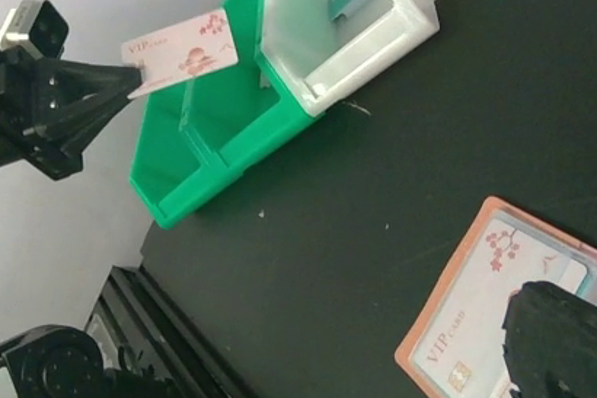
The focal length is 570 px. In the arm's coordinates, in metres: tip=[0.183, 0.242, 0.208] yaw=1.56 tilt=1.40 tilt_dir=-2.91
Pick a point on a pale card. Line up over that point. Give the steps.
Pale card: at (191, 48)
Going straight down, the gripper lands: below the image
Offset right in the image ≈ -0.149 m
Offset up in the image ≈ 0.293 m
Image right, in the arm's axes = (cos(yaw), sin(yaw)) = (cos(1.56), sin(1.56)) = (0.011, 1.000)
Image up, in the arm's axes = (-sin(yaw), cos(yaw)) = (-1.000, 0.011)
Move = offset right × image right + offset up × image up = -0.149 × (0.011, 1.000) + 0.293 × (-1.000, 0.011) = (-0.295, -0.146) m
Goal = tip + move = (0.183, 0.242) + (-0.295, -0.146) = (-0.112, 0.096) m
Length of the move = √((-0.295)² + (-0.146)²) = 0.329 m
Already lined up (within 0.02 m)? 0.329 ≥ 0.02, so no
